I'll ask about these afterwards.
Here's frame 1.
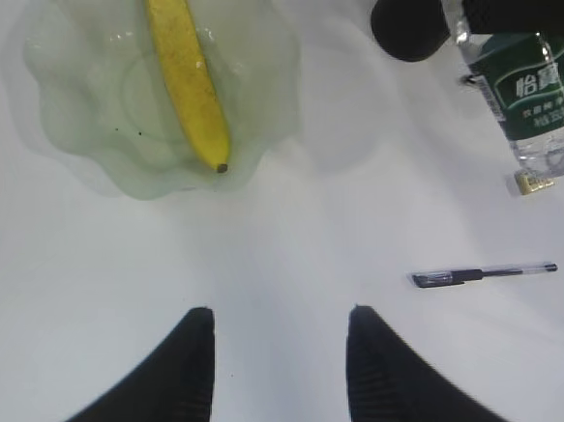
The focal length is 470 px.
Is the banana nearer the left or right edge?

left

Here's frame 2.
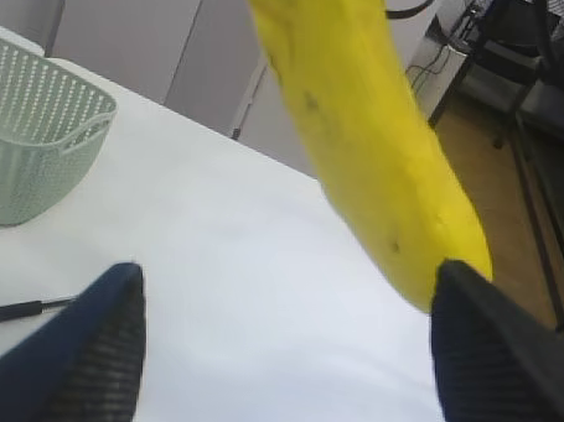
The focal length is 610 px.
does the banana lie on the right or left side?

right

